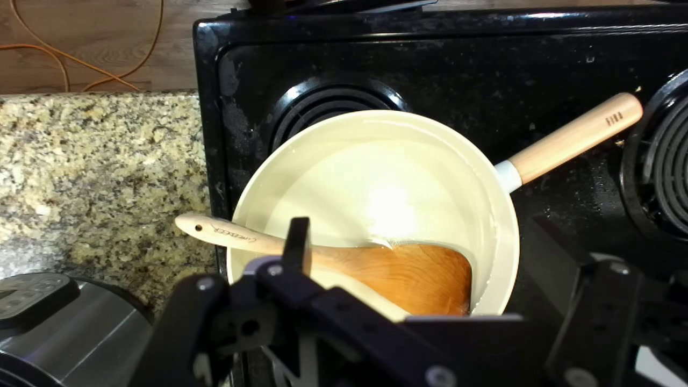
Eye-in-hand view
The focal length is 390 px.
<question>Checking: how far is pixel (307, 254) from my camera right now?
[1] 0.07 m [2] 0.02 m [3] 0.14 m [4] 0.04 m</question>
<answer>[3]</answer>
<question>I want to know how far pixel (464, 168) is from the camera.
[1] 0.18 m [2] 0.41 m [3] 0.27 m</question>
<answer>[2]</answer>
<question>Can you tell how much farther the camera is from pixel (612, 34) than from pixel (617, 319)?
[1] 0.33 m [2] 0.70 m</question>
<answer>[1]</answer>
